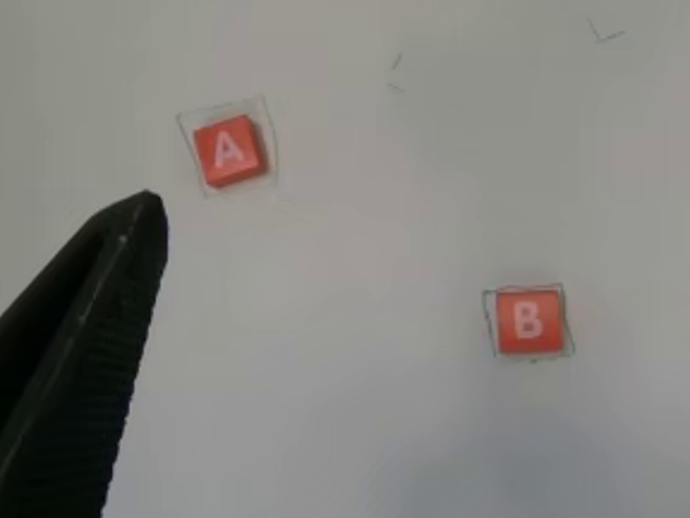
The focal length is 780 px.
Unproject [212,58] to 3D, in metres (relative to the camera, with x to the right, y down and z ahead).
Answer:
(-0.072, -0.110, 0.427)

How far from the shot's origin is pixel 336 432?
1.294ft

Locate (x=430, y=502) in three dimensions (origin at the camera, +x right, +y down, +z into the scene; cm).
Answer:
(4.3, 12.1, 38.3)

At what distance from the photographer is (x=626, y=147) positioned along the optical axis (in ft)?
1.269

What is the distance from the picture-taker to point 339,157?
41.0cm

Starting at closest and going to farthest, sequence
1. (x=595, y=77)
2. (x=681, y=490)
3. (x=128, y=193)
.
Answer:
1. (x=681, y=490)
2. (x=595, y=77)
3. (x=128, y=193)

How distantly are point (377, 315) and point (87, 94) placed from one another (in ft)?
0.666

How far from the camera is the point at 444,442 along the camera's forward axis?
386 mm

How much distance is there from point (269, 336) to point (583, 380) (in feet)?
0.527

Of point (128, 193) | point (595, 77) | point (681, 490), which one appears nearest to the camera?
point (681, 490)

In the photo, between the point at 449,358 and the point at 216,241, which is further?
the point at 216,241

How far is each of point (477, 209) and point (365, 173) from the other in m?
0.062

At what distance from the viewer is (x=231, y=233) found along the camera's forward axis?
1.361 feet

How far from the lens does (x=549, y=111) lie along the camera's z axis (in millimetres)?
395

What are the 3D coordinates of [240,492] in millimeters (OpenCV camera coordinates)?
(-52, 119, 399)

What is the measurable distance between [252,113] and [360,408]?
0.546ft

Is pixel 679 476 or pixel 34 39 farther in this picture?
pixel 34 39

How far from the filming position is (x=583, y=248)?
1.264ft

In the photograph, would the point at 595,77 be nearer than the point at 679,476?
No

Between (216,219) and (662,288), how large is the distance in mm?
232

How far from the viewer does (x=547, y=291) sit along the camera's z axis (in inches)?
14.64

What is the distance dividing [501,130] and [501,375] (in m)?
0.126

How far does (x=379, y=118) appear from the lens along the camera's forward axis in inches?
16.09
